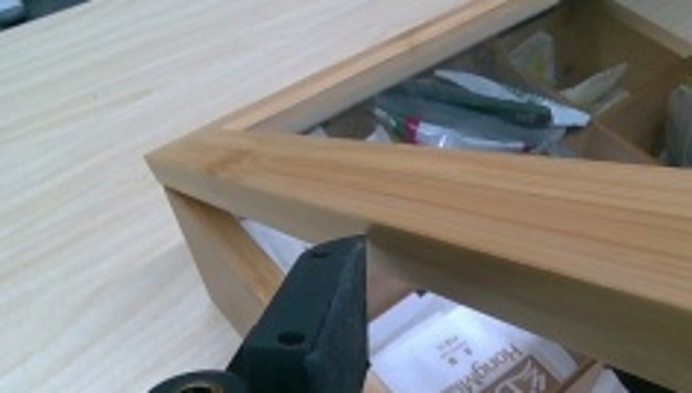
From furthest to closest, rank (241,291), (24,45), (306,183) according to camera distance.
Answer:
1. (24,45)
2. (241,291)
3. (306,183)

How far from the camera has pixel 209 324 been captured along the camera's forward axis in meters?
0.288

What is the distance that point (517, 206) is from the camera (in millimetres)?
92

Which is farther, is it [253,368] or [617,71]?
[617,71]

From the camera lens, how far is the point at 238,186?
185mm

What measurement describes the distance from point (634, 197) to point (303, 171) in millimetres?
96

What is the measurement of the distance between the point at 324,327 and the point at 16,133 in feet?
1.169

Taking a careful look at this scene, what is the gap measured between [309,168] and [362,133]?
9.2cm

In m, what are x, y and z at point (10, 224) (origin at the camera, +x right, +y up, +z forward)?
(-0.162, -0.015, 0.339)

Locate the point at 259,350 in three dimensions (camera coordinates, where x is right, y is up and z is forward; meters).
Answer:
(-0.010, -0.018, 0.077)

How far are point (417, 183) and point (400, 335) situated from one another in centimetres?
11.5

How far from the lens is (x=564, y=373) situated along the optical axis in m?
0.204

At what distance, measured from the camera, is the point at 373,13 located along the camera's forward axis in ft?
1.473

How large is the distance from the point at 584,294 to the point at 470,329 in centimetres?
14.8

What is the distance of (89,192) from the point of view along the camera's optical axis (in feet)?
1.147

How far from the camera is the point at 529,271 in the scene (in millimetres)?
81

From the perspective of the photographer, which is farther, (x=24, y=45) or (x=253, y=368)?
(x=24, y=45)

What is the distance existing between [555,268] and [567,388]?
0.409ft

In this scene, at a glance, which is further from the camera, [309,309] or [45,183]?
[45,183]

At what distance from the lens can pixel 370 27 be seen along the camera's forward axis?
0.438m

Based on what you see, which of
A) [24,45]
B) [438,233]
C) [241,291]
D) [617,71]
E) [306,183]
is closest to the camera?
[438,233]

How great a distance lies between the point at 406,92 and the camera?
0.262 metres

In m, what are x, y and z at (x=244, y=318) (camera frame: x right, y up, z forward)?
(-0.038, -0.047, 0.247)
